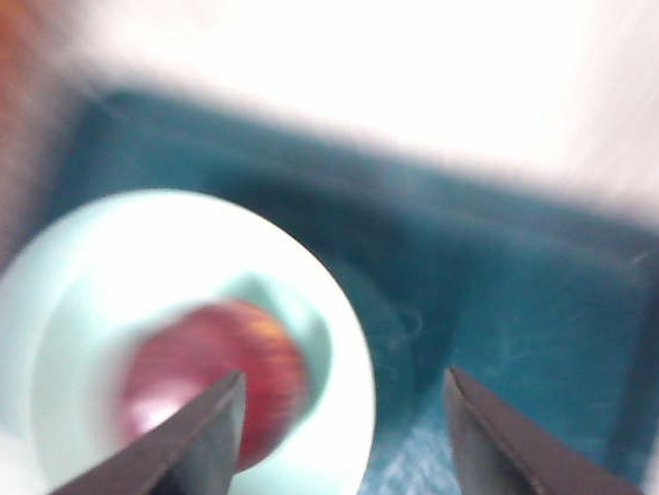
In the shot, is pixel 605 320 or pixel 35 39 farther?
pixel 35 39

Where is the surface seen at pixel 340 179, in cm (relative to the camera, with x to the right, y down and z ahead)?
(0.5, -3.0, 23.5)

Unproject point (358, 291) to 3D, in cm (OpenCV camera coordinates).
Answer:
(1.2, 1.9, 22.4)

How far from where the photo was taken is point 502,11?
9.21 inches

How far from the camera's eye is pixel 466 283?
214mm

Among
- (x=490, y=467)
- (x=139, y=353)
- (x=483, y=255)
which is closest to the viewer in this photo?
(x=490, y=467)

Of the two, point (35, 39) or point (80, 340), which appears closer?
point (80, 340)

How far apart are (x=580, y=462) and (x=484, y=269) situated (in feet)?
0.45

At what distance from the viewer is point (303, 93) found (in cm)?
24.9

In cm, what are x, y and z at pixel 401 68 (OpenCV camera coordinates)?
(3.2, -8.1, 24.0)

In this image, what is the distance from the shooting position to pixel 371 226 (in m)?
0.23

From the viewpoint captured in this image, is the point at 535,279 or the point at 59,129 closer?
the point at 535,279

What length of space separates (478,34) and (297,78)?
0.274ft

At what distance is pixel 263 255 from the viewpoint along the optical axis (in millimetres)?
189

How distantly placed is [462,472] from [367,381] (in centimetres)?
5.9

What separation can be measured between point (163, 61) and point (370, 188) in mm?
126

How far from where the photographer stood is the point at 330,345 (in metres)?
0.19

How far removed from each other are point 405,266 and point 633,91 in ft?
0.38

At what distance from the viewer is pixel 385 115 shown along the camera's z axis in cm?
23.8

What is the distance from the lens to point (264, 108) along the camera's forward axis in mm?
252

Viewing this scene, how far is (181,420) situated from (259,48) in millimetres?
205

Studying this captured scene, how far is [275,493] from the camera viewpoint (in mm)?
191

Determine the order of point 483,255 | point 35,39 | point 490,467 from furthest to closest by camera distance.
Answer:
point 35,39 > point 483,255 > point 490,467
